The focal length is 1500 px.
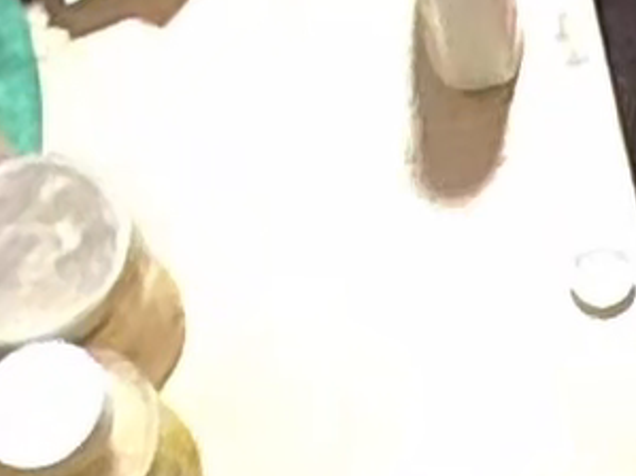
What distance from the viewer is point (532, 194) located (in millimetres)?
705

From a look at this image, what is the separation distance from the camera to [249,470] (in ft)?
2.22

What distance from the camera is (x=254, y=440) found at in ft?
2.26

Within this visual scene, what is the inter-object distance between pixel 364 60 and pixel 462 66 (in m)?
0.08

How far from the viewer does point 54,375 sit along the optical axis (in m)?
0.58

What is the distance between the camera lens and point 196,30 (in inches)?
30.86

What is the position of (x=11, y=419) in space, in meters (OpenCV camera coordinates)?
(-0.111, 0.066, 0.574)

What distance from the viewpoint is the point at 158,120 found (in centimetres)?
76.7

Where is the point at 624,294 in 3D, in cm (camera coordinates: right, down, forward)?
(13.8, 2.6, 67.1)

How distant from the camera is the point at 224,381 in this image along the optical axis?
2.309 ft

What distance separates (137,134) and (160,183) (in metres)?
0.03

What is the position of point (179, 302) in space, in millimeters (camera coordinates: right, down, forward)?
(-63, 29, 712)

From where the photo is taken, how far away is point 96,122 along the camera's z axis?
0.75 metres

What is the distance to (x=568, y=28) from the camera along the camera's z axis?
716 mm
